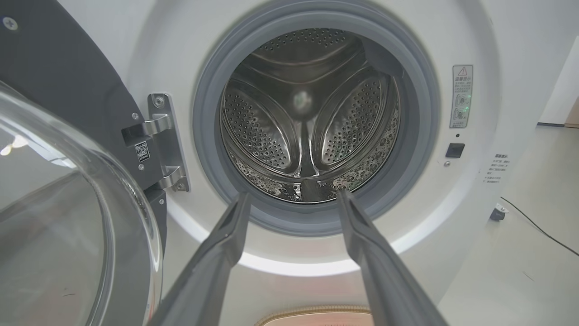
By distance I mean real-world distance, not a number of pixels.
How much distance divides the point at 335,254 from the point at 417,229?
13.9 cm

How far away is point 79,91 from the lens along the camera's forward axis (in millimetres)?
174

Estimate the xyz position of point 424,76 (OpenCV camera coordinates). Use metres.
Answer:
(0.159, -0.116, 0.257)

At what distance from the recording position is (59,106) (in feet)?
0.52

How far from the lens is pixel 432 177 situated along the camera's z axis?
12.68 inches

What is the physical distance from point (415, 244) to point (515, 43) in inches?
11.74

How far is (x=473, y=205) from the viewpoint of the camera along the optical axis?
12.89 inches

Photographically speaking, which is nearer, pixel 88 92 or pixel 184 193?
pixel 88 92

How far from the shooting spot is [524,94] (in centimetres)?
25.1

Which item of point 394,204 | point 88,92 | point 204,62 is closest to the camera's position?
point 88,92

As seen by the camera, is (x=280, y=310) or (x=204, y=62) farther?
(x=280, y=310)

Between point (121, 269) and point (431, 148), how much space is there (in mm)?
386

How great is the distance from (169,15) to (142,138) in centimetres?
13.5

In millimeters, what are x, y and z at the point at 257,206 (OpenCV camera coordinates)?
(-51, 51, 353)

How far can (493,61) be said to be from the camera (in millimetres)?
240

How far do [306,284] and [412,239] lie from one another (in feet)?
0.67

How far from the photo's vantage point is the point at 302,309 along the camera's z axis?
0.43 meters

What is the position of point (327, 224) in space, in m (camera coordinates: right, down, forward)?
(0.063, 0.082, 0.363)

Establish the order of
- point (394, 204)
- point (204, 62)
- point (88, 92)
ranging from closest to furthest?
point (88, 92), point (204, 62), point (394, 204)

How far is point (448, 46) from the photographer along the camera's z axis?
0.24 metres

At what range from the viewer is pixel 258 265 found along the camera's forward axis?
38.4 centimetres

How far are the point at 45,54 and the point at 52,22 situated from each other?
0.02 metres

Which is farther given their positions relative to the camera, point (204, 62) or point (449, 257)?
point (449, 257)
